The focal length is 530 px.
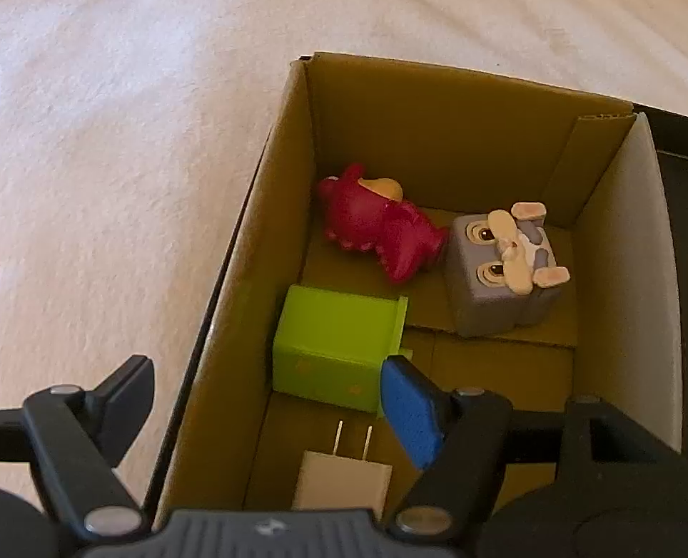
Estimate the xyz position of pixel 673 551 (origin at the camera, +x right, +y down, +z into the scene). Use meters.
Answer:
(0.044, 0.036, 0.053)

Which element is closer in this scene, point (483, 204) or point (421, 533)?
point (421, 533)

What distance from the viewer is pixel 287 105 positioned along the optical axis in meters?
0.201

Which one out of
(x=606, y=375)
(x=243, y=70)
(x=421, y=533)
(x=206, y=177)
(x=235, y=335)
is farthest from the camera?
(x=243, y=70)

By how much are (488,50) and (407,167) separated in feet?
0.623

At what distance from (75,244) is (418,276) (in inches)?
7.96

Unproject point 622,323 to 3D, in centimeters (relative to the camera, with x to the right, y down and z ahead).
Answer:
(11.6, 2.0, 19.8)

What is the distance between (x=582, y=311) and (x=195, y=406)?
0.188 meters

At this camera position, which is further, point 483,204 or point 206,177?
point 206,177

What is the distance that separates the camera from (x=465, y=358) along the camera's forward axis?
249 mm

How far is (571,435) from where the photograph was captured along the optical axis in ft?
0.276

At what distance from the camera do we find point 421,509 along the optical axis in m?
0.066

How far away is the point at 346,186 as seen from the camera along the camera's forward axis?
0.250 meters

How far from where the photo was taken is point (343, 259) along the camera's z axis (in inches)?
10.52

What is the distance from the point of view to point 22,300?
27.5 cm

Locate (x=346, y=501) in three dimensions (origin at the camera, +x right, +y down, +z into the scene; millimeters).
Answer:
(3, 88, 198)

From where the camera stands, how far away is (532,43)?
380mm

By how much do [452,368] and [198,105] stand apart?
246mm

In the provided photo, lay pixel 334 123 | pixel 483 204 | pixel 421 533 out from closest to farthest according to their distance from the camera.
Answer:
pixel 421 533, pixel 334 123, pixel 483 204

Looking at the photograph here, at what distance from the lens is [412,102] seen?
0.222 meters

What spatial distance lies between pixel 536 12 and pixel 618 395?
35.1 centimetres

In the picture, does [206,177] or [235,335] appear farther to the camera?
[206,177]
